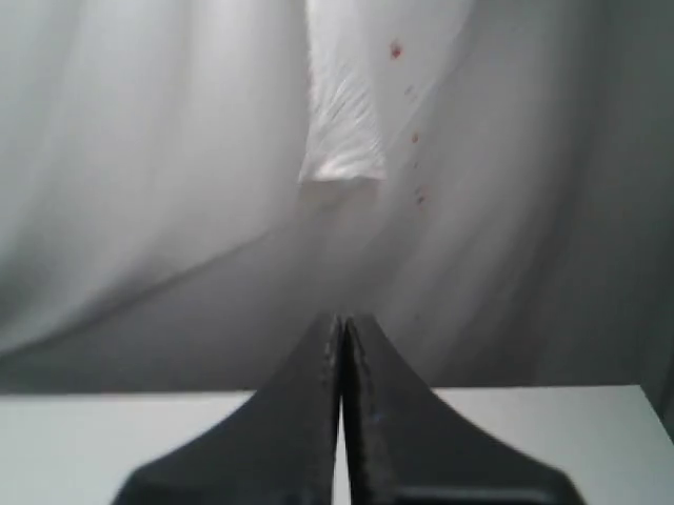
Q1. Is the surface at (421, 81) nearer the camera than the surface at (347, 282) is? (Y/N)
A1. Y

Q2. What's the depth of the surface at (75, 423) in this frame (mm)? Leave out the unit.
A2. 668

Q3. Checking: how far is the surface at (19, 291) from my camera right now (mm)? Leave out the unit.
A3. 946

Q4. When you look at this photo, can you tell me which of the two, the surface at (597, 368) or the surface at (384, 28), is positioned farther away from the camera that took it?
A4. surface at (597, 368)

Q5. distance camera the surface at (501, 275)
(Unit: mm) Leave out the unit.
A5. 943

